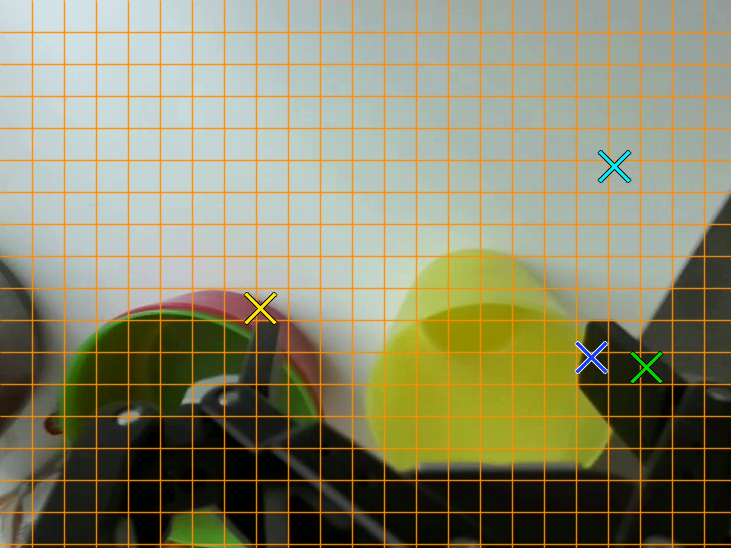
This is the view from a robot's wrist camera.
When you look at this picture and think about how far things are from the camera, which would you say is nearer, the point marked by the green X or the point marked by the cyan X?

The point marked by the green X is nearer.

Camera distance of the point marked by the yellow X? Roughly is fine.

It's 26 centimetres away.

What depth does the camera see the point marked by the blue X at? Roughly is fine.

Maybe 16 centimetres.

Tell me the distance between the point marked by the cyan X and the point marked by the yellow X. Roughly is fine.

Roughly 16 centimetres.

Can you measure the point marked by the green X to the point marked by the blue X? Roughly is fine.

Around 3 centimetres.

